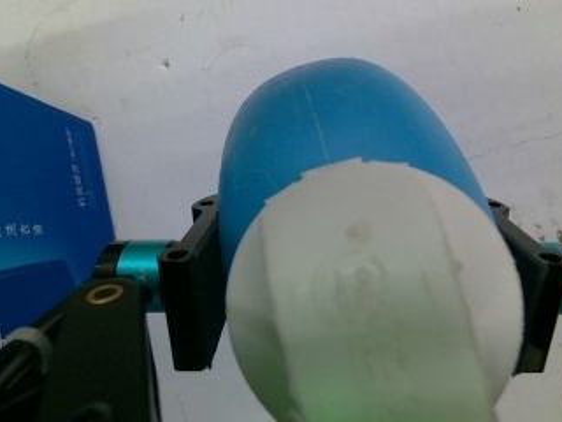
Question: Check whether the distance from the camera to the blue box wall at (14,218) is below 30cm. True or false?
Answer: true

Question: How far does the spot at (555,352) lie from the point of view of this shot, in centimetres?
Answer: The spot at (555,352) sits about 20.5cm away.

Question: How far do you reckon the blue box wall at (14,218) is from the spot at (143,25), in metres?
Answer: I'd say 0.150m.

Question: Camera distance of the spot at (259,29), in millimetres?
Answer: Roughly 244mm from the viewpoint.

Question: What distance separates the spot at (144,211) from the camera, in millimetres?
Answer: About 253mm from the camera.

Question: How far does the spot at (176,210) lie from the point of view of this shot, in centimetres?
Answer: Maybe 24.9cm.

